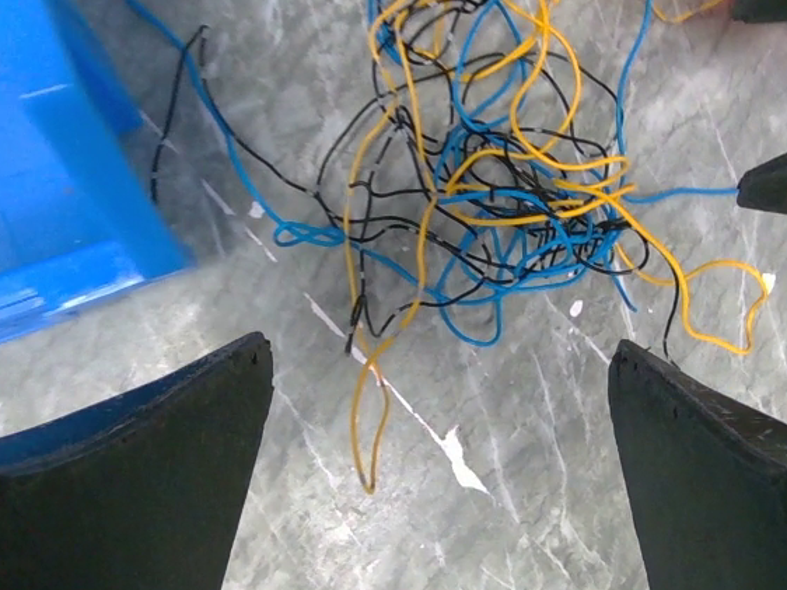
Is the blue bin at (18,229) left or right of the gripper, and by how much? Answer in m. The left-right offset of the blue bin at (18,229) with respect to the end effector is 0.153 metres to the left.
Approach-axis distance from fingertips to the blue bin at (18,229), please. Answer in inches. Depth-wise, along the approach, the blue bin at (18,229) lies in front of the fingers by 2.6 inches.
